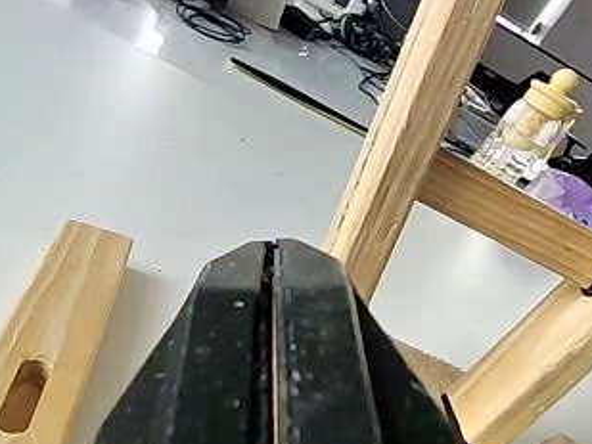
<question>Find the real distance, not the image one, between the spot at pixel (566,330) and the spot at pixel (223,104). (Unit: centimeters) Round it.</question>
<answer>~39 centimeters.</answer>
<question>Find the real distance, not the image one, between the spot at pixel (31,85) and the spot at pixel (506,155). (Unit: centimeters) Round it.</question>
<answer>~70 centimeters.</answer>
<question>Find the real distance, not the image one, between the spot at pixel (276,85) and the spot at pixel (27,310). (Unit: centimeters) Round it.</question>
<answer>~56 centimeters.</answer>
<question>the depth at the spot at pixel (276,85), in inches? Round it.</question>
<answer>~29 inches.</answer>
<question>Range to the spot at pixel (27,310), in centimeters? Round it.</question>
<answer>~21 centimeters.</answer>
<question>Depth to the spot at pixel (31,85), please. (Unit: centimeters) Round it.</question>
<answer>~40 centimeters.</answer>
